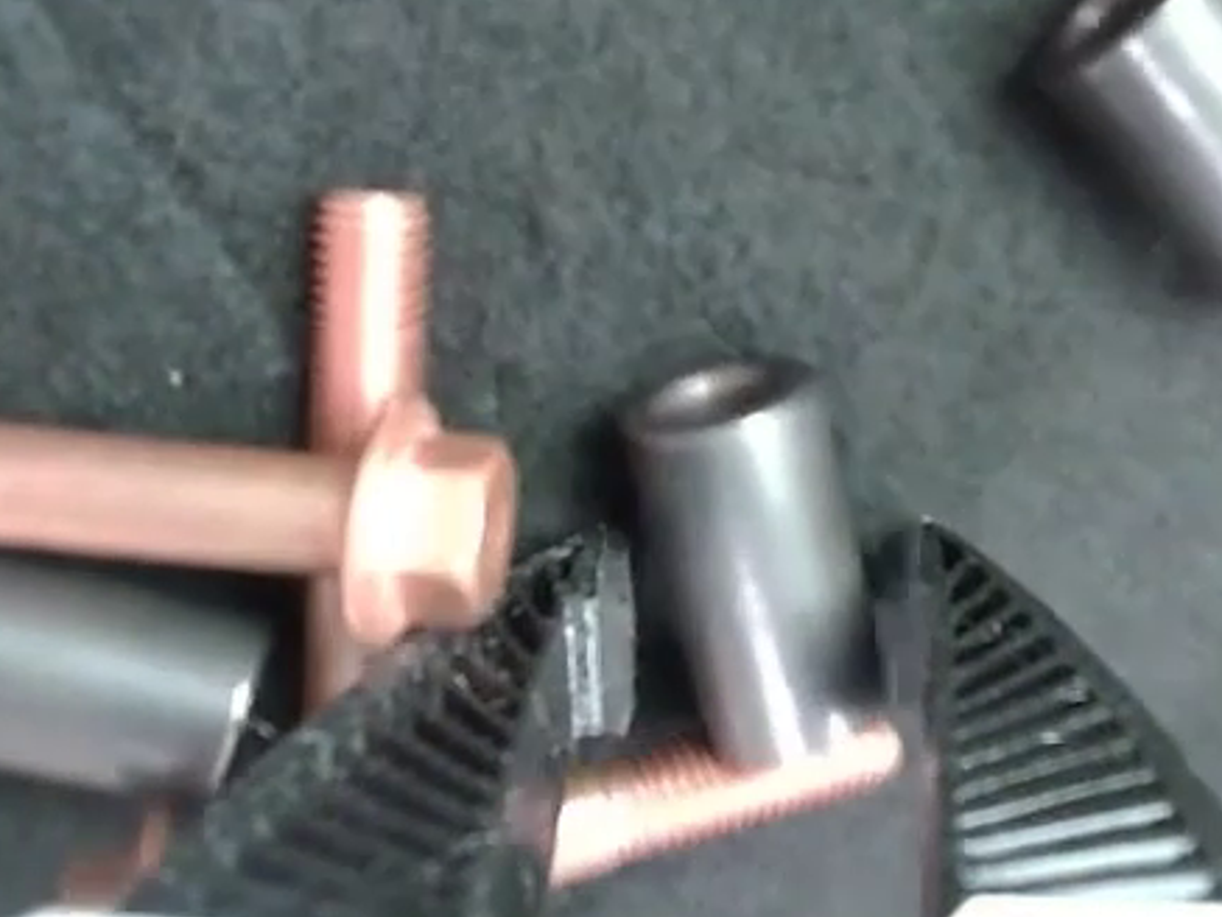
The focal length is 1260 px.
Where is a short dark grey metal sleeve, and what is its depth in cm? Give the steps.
Location: (759, 594)
Endpoints: (711, 364), (795, 758)
Size in the image = sqrt((795 - 711)**2 + (758 - 364)**2) = 403 px
Physical size ~ 3.7 cm
Depth = focal length * physical size / size in the image = 1260 * 3.7 / 403 = 11.6 cm
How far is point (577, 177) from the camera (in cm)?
11.4
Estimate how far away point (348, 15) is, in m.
0.108
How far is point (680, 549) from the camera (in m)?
0.113
